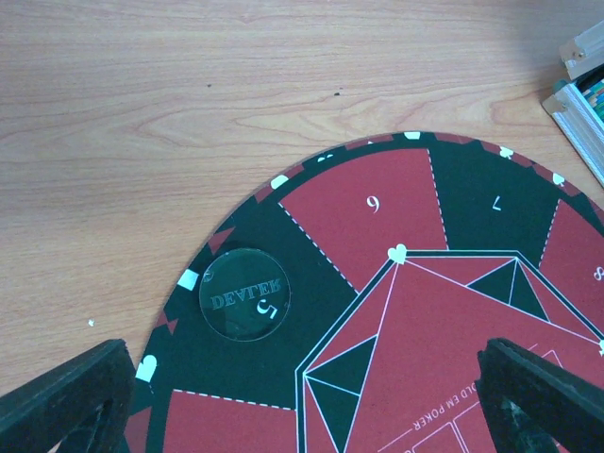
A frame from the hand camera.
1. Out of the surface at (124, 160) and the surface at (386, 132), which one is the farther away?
The surface at (386, 132)
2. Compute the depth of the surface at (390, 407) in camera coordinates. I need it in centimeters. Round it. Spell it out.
Twenty-five centimetres
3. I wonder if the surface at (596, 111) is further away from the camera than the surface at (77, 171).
Yes
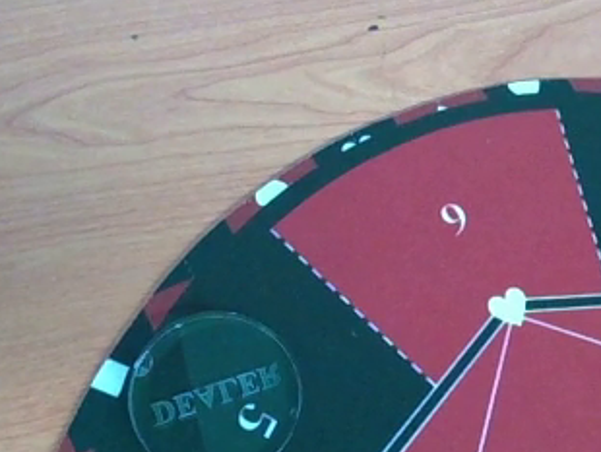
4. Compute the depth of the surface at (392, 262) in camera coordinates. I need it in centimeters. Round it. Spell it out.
Thirty centimetres
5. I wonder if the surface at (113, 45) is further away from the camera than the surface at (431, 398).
Yes
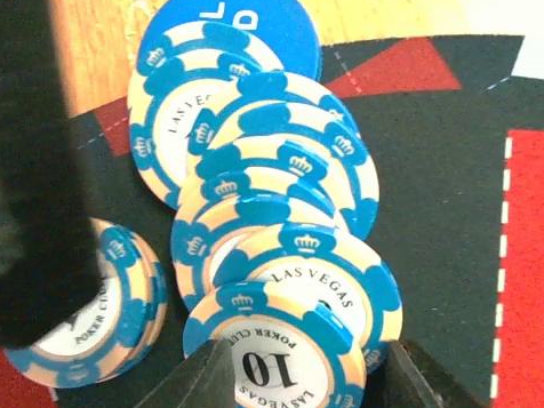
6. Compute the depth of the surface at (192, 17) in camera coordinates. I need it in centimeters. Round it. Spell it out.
Twelve centimetres
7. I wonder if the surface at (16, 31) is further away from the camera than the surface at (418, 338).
No
